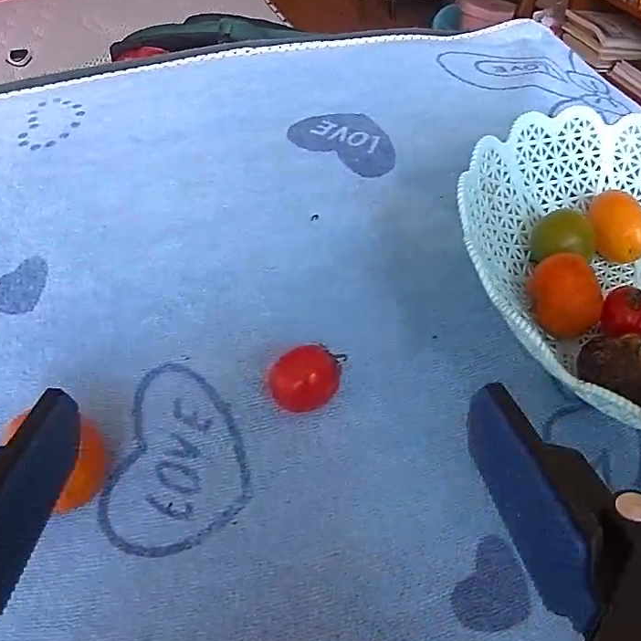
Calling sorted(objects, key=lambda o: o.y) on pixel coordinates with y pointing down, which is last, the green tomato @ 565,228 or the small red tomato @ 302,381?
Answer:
The small red tomato
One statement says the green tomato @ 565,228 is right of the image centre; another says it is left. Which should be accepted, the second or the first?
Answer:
The first
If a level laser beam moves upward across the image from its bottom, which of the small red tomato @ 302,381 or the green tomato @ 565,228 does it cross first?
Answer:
The small red tomato
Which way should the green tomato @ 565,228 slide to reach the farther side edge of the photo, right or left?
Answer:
Left
